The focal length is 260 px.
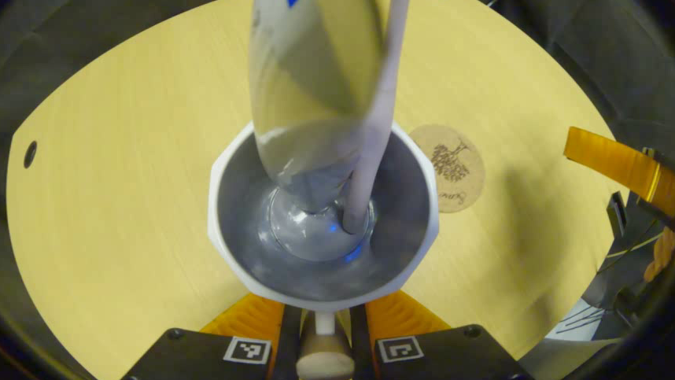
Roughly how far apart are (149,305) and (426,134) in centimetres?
35.4

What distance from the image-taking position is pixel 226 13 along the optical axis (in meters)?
0.298

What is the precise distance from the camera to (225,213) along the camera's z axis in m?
0.075

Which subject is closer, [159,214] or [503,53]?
[159,214]

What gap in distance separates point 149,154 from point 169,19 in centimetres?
37.1

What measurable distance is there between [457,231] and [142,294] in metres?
0.321

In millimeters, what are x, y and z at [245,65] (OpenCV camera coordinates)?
(-115, -175, 261)

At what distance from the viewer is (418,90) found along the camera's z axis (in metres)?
0.268

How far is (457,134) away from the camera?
25.1cm

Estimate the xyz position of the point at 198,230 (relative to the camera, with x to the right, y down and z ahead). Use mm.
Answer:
(-126, 45, 200)

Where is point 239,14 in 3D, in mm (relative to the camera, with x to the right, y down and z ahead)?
(-165, -335, 298)

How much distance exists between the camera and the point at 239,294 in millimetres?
189

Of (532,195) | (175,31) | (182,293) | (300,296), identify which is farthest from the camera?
(175,31)

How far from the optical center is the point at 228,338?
68 mm

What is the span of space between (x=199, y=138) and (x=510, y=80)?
1.504ft

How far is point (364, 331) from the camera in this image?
0.268 ft

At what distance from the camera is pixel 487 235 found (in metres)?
0.223

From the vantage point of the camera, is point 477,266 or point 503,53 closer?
point 477,266

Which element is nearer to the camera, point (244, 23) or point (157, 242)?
point (157, 242)

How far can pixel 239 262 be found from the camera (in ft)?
0.230

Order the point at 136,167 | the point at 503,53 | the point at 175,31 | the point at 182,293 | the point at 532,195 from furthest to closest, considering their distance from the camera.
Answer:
the point at 503,53
the point at 175,31
the point at 532,195
the point at 136,167
the point at 182,293

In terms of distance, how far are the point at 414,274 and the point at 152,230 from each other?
0.253m

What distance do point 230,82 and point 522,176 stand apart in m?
0.380
